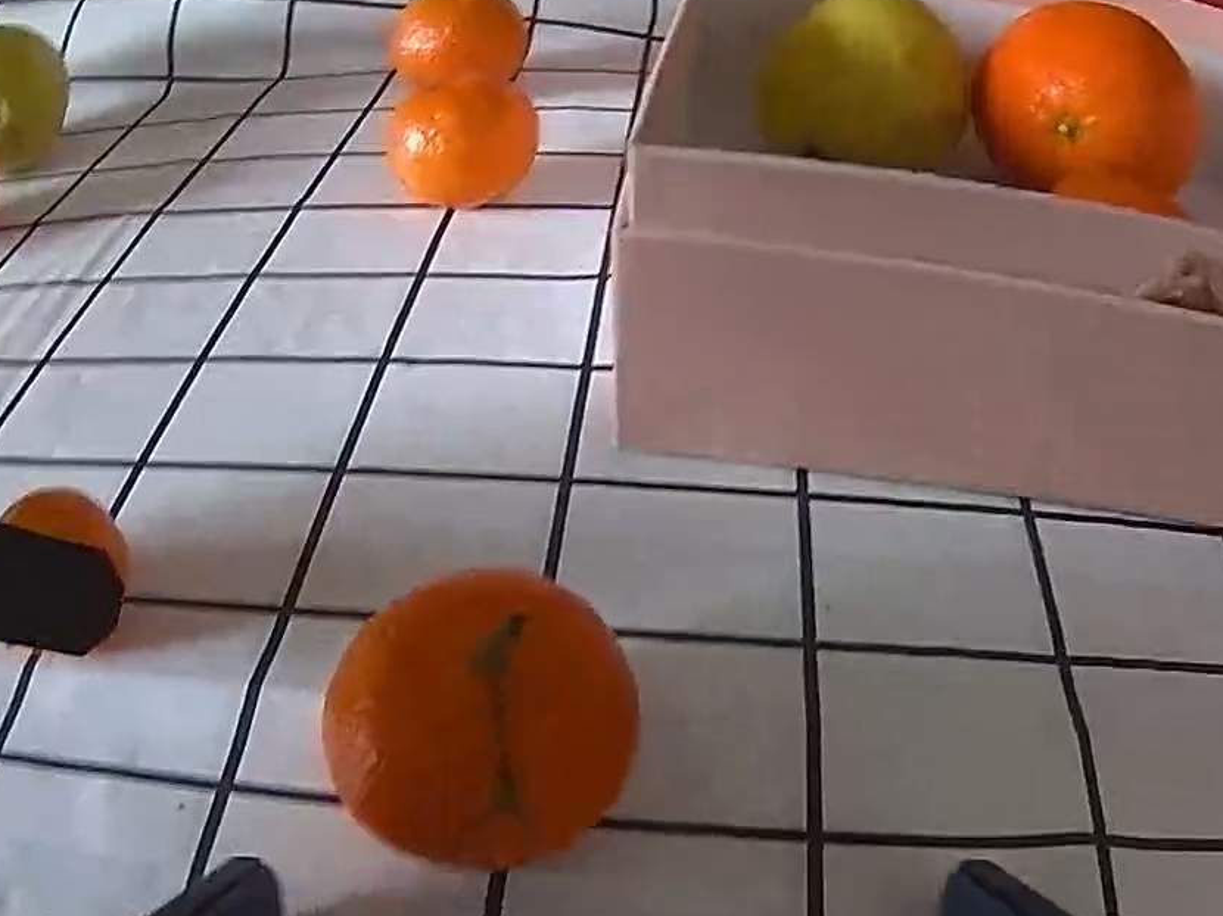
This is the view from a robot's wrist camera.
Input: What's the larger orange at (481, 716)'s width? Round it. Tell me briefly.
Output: 4cm or so.
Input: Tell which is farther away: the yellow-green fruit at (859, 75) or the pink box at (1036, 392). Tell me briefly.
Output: Looks like the yellow-green fruit.
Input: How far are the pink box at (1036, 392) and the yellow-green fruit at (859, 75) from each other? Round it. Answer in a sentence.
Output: That's roughly 12cm.
